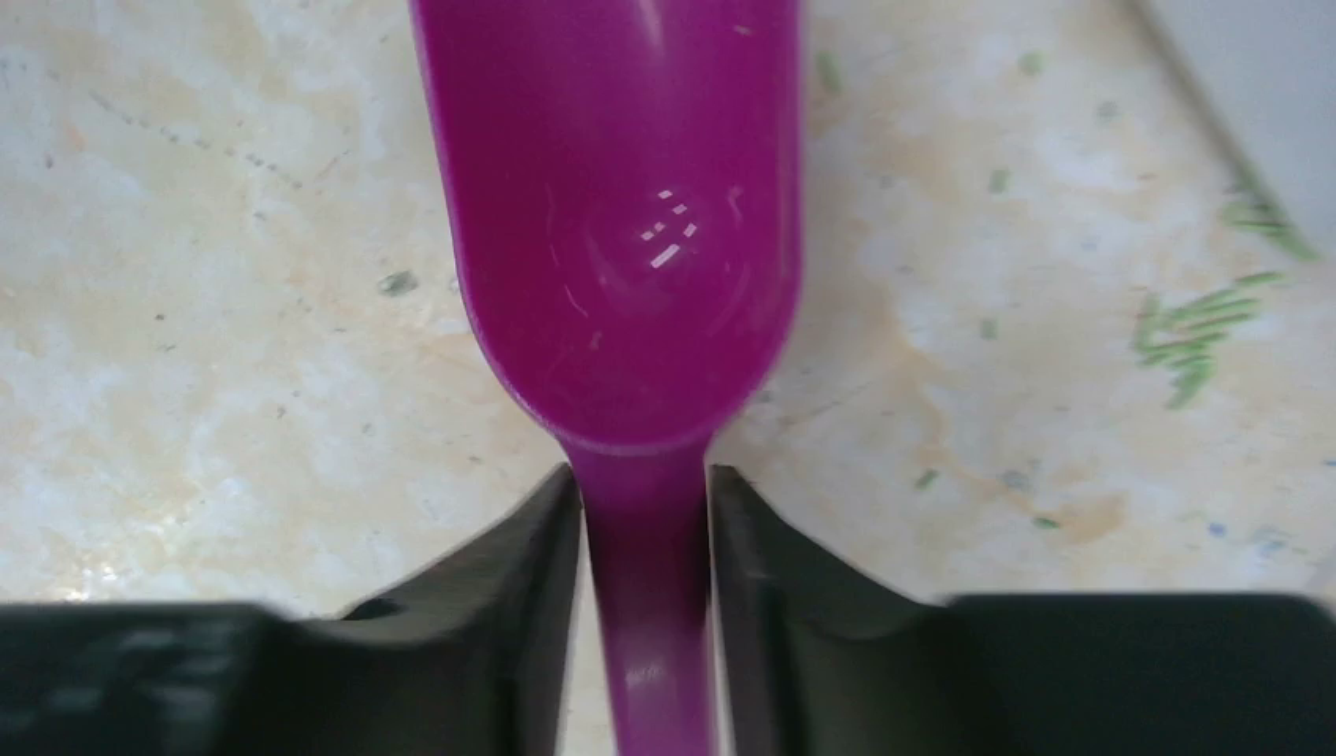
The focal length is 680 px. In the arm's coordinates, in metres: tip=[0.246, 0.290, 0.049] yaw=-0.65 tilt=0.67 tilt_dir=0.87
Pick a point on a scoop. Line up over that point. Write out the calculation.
Scoop: pixel (572, 211)
Going straight down, the gripper lands at: (650, 476)
Offset right in the picture ≈ -0.013 m
Offset up in the picture ≈ 0.055 m
Picture right, in the arm's axes = (cos(yaw), sin(yaw)) = (cos(-0.65), sin(-0.65)) = (0.796, -0.605)
Picture up, in the arm's axes = (-sin(yaw), cos(yaw)) = (0.605, 0.796)
Move = offset right × picture right + offset up × picture up = -0.013 × (0.796, -0.605) + 0.055 × (0.605, 0.796) = (0.023, 0.052) m
Target = tip + move = (0.246, 0.290) + (0.023, 0.052) = (0.269, 0.342) m
Distance to move = √(0.023² + 0.052²) = 0.057 m
Lined up already (within 0.02 m)? 0.057 ≥ 0.02, so no
